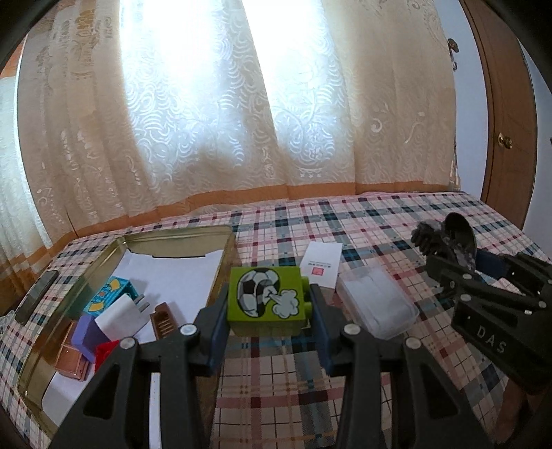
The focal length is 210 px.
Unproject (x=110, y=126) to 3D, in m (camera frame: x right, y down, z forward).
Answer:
(-0.316, -0.217, 0.284)

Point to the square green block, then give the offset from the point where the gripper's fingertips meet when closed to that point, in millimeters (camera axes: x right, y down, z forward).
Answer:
(266,297), offset (-2, -5, -29)

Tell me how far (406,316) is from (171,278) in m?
0.262

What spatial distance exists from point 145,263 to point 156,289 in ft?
0.221

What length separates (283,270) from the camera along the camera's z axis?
0.367 ft

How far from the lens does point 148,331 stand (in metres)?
0.174

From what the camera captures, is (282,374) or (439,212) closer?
(282,374)

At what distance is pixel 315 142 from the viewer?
35.8cm

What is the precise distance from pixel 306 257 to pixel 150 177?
0.344 m

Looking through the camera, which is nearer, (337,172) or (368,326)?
(368,326)

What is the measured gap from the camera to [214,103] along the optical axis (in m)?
0.318

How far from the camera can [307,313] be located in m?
0.099

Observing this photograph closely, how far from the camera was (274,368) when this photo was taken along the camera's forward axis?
14.5cm

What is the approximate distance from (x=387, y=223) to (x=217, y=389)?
33.1 centimetres

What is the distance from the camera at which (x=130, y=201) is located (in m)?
0.393

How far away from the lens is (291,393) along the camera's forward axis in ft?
0.408

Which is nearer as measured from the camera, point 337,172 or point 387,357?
point 387,357

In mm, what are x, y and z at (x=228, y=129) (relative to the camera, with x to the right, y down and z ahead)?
(-75, -194, 341)

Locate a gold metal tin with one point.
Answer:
(224, 263)

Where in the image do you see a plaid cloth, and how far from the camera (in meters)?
(380, 221), 0.323 meters
